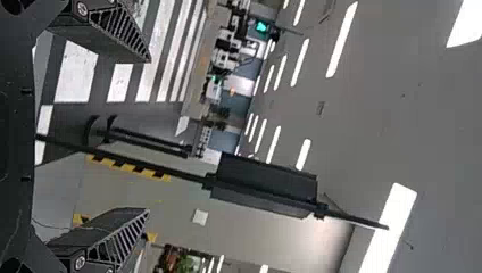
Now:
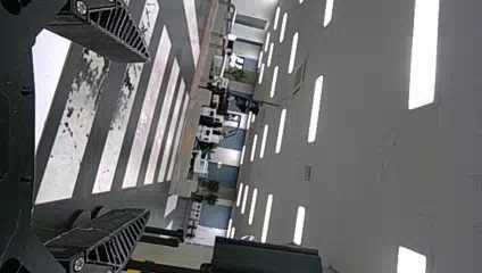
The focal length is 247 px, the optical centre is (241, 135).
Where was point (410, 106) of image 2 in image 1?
[450, 44]
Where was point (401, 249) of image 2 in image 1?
[396, 185]
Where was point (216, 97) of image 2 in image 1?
[235, 18]
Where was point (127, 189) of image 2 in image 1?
[141, 103]
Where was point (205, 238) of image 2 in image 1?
[212, 159]
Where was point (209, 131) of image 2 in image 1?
[225, 56]
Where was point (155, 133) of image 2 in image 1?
[168, 51]
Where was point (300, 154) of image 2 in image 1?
[316, 89]
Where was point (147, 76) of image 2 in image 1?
out of view
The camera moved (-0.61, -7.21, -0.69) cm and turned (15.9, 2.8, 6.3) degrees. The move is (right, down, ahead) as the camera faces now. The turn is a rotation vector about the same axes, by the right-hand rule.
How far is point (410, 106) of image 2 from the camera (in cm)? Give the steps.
In image 1: (450, 44)
Lens distortion: small
Without the rotation = (450, 44) rotated by (-15.9, -2.8, -6.3) degrees = (411, 99)
Parallax in y = 99 - 106 = -7 px, too small to triangulate
Estimated depth: about 222.2 cm
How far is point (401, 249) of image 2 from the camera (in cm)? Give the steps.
In image 1: (396, 185)
Lens distortion: small
Without the rotation = (396, 185) rotated by (-15.9, -2.8, -6.3) degrees = (401, 241)
Parallax in y = 241 - 249 = -8 px, too small to triangulate
Estimated depth: about 200.6 cm
